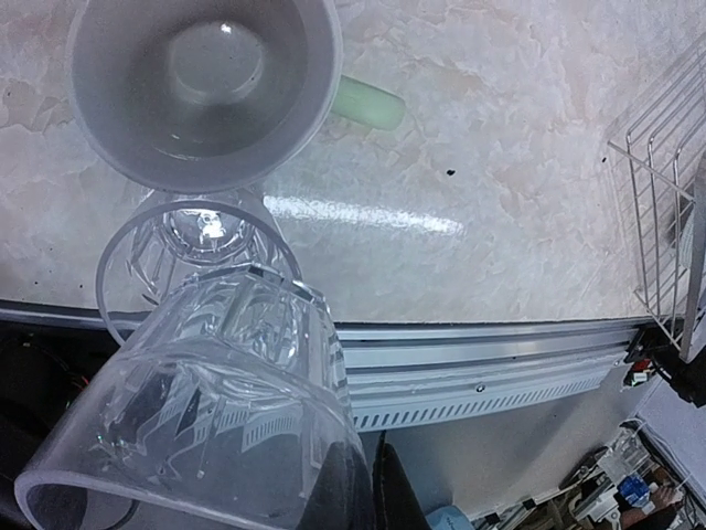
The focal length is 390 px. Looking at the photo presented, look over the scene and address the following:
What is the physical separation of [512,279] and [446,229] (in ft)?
0.30

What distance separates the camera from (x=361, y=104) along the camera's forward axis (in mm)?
125

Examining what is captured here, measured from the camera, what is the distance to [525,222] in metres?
0.29

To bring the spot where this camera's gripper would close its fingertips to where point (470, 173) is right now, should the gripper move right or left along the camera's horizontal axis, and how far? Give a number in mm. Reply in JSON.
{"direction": "right", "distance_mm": 78}

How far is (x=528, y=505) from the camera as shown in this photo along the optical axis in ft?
2.30

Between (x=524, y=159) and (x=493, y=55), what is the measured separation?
81 millimetres

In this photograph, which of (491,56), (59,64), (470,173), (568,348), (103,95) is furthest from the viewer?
(568,348)

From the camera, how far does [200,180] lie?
113mm

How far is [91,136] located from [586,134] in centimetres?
32.2

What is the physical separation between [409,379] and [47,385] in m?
0.29

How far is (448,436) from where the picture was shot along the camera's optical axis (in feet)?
1.37

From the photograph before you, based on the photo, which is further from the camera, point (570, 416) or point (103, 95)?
point (570, 416)

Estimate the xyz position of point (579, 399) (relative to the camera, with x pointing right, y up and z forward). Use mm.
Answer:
(338, -200, 495)

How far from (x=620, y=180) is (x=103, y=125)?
386mm

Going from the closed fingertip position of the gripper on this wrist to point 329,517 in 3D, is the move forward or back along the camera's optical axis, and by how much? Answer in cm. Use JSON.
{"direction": "back", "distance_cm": 3.1}

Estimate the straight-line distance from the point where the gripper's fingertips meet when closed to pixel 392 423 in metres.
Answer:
0.29

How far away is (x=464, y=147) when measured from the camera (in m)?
0.24

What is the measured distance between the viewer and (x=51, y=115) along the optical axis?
0.511 feet

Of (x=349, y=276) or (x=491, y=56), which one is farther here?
(x=349, y=276)

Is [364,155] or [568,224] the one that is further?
[568,224]

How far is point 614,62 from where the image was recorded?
23.7cm

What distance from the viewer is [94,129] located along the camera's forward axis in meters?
0.09

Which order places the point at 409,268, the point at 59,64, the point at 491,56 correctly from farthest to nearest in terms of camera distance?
1. the point at 409,268
2. the point at 491,56
3. the point at 59,64

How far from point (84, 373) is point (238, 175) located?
225 millimetres

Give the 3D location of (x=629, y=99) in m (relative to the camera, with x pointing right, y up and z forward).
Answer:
(0.240, 0.144, 0.259)

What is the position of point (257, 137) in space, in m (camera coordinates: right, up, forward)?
(-0.036, 0.048, 0.138)

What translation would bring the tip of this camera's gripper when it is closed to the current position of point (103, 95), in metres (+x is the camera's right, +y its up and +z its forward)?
(-0.079, 0.103, 0.001)
